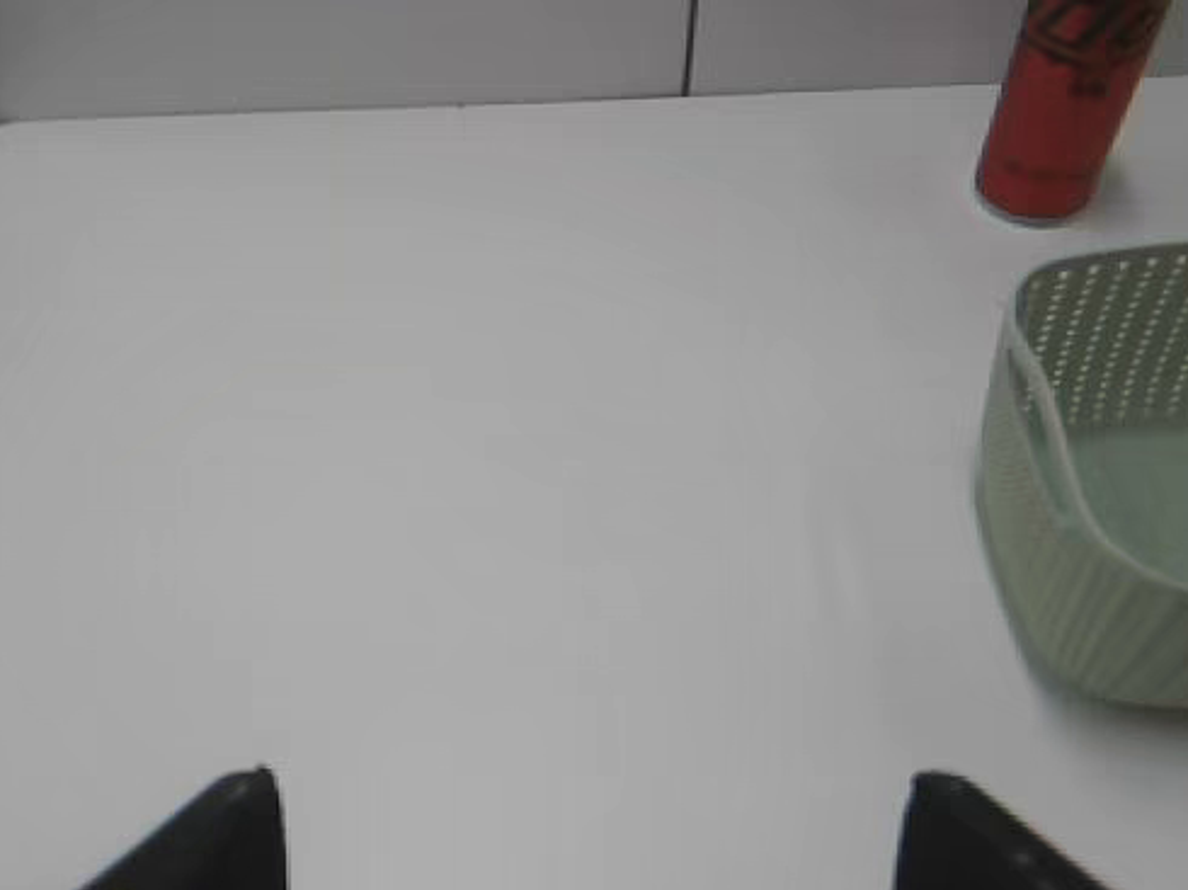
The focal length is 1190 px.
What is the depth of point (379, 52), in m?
0.651
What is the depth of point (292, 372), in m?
0.535
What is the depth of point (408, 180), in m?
0.617
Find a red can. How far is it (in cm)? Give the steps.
Pixel: (1060, 110)
Edge pixels: (1005, 78), (1120, 121)
Size in the image = sqrt((1120 - 1005)^2 + (121 - 78)^2) = 123 px
Physical size: about 5.8 cm
Distance from the camera = focal length * physical size / size in the image = 1190 * 5.8 / 123 = 56.1 cm
